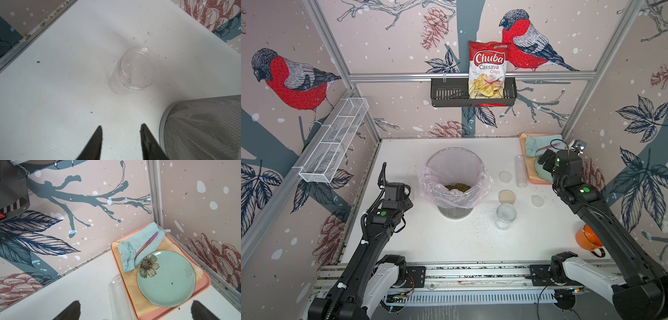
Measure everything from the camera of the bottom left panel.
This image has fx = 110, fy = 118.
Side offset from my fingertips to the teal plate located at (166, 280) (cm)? Right by 10.9 cm
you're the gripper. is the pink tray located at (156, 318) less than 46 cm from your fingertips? Yes
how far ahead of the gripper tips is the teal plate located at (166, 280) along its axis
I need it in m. 0.234 m
